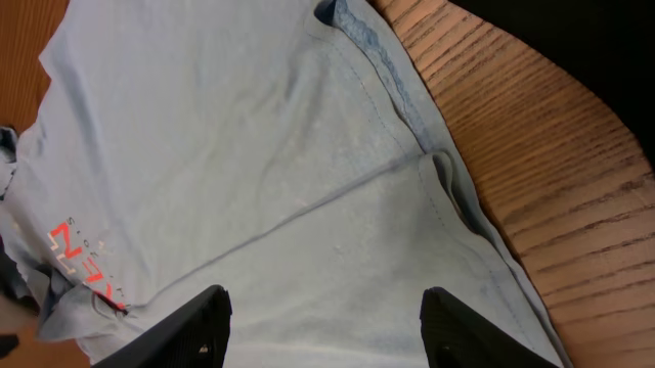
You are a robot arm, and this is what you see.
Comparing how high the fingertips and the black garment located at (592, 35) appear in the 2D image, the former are lower.
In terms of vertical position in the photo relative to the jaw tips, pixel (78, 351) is further down.
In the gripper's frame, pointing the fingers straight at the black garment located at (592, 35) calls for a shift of 9 cm to the right and 7 cm up.
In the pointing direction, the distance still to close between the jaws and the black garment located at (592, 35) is 6 cm.
